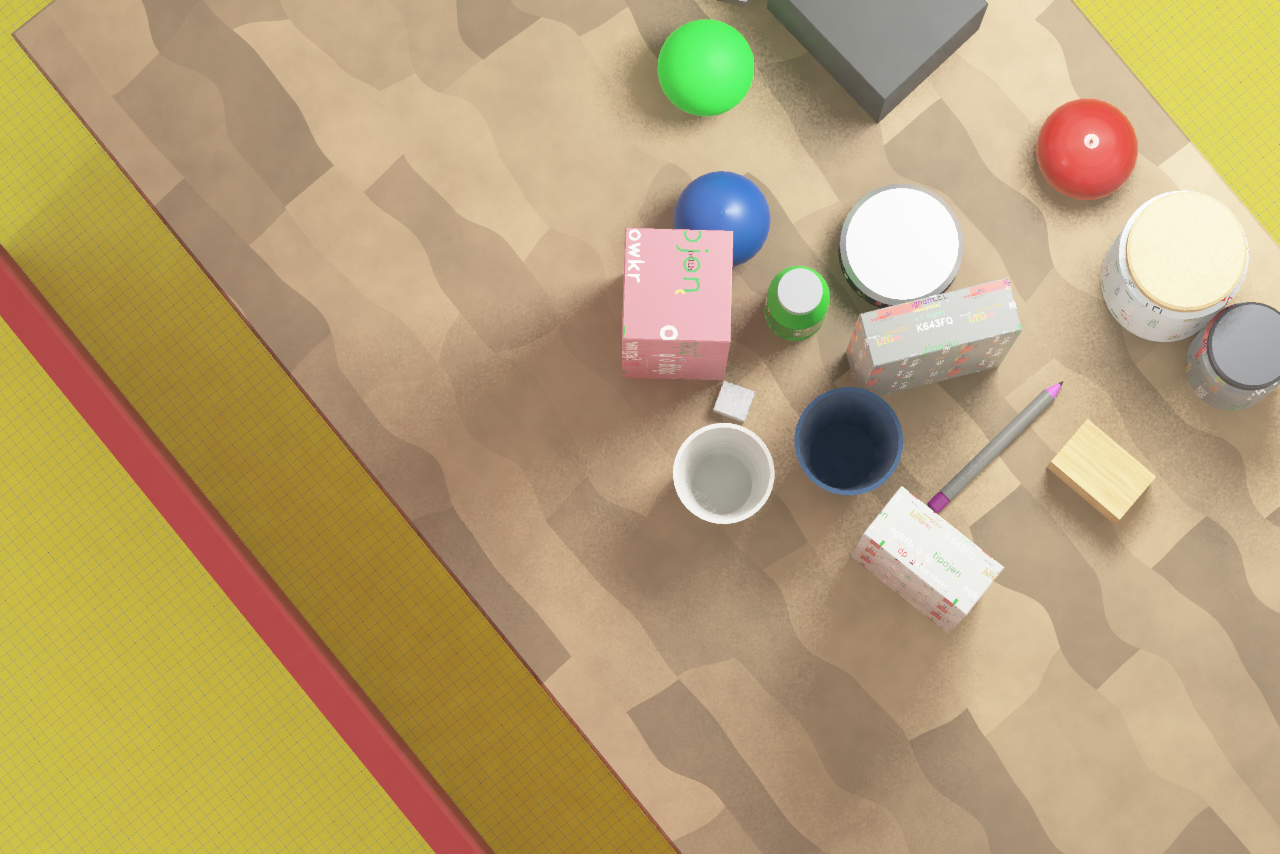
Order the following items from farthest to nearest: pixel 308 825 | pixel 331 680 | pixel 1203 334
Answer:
1. pixel 308 825
2. pixel 1203 334
3. pixel 331 680

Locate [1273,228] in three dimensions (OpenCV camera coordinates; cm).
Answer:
(52.5, -16.5, 386.8)

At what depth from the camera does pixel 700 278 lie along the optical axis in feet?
9.897

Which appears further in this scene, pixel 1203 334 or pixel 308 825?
pixel 308 825

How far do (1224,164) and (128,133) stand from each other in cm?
105.6

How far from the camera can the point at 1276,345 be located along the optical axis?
310.2cm

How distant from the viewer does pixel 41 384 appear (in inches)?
151.63

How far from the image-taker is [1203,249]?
308.1cm

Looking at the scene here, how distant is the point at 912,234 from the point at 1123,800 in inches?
16.25

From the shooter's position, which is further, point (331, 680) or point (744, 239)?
point (744, 239)

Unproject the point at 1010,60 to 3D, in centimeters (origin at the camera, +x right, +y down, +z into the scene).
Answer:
(25.7, -25.5, 324.1)

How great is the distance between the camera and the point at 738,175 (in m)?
3.185

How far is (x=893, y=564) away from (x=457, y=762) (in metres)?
0.842

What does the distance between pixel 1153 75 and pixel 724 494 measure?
84.4cm

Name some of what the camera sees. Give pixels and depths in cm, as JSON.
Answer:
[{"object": "cup", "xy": [848, 441], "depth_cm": 320.7}]

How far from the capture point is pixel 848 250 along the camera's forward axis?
3191 millimetres

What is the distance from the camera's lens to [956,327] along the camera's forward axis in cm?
302.6

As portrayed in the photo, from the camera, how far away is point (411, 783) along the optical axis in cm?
291.7
